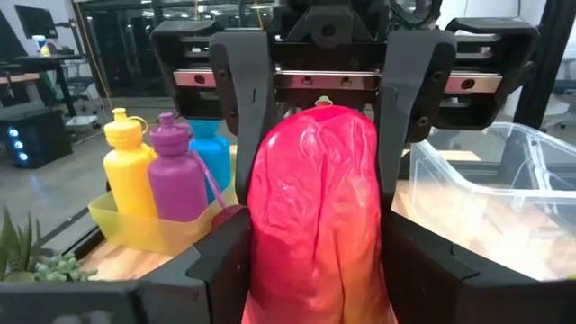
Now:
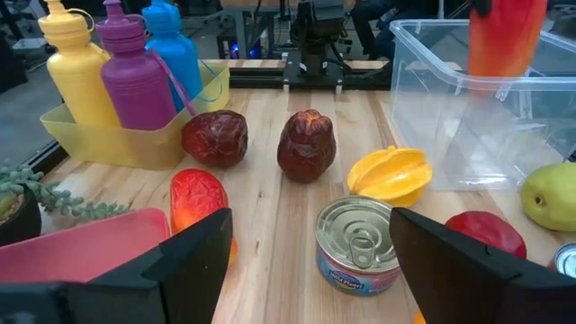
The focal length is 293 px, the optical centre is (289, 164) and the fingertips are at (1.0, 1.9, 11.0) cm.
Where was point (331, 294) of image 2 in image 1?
out of view
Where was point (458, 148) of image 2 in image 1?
[482, 242]
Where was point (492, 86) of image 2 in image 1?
[506, 198]
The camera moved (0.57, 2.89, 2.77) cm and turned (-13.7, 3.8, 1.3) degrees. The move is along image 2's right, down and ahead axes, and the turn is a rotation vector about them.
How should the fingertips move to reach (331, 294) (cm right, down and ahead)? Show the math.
Match in image 1: out of view, so can't triangulate
Depth: about 25.5 cm
Right of the camera = (x - centre x) * depth / focal length = (331 - 289) * 25.5 / 293 = 3.7 cm
Down from the camera = (y - centre y) * depth / focal length = (294 - 164) * 25.5 / 293 = 11.3 cm
From the fingertips = (right, down, depth) - fingertips = (3.7, 11.3, 25.5) - (1.0, 1.9, 11.0) = (2.7, 9.4, 14.5) cm
Between the fingers? no
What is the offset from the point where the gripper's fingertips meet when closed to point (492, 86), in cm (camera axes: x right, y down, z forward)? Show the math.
Match in image 1: (506, 198)
Lens distortion: small
Without the rotation = (506, 198) rotated by (13.7, -3.8, -1.3) degrees = (478, 123)
Parallax in y = 123 - 86 = 37 px
Pixels from centre = 123 - 164 = -41 px
Depth = (focal length * move down - pixels from centre * move ahead) / parallax = (293 * 2.89 - (-41) * 2.77) / 37 = (846.77 - (-113.57)) / 37 = 960.34 / 37 = 26.0 cm
Right of the camera: about 18.3 cm
Down from the camera: about -7.0 cm
From the fingertips = (right, down, depth) - fingertips = (18.3, -7.0, 26.0) - (1.0, 1.9, 11.0) = (17.3, -8.9, 15.0) cm
Between the fingers? no
